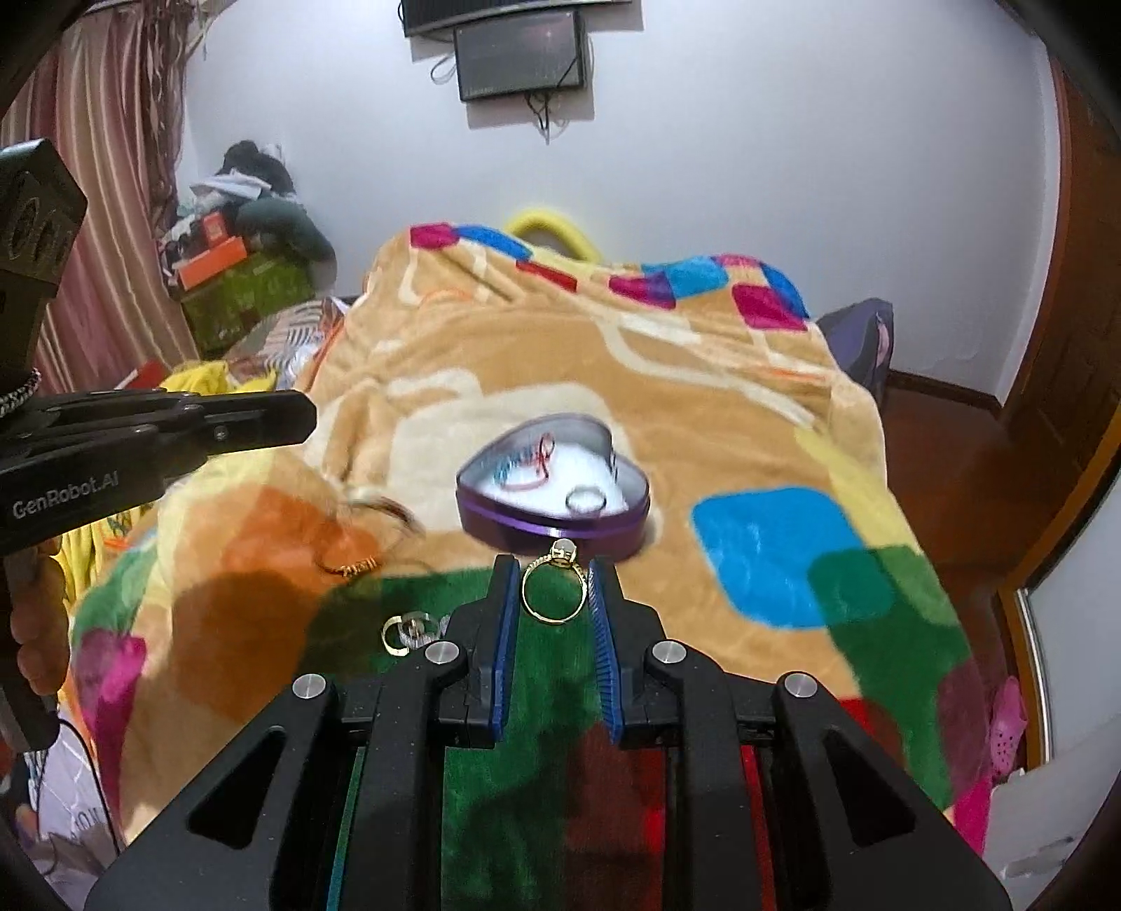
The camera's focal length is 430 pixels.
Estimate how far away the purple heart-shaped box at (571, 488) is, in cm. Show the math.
True size: about 9.9 cm
Opposite edges: (457, 488), (649, 488)
Size in pixels = 649 - 457 = 192 px
Depth = focal length * true size / size in pixels = 430 * 9.9 / 192 = 22.2 cm
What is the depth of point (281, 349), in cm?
93.4
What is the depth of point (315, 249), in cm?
143.5
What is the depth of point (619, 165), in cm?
112.1
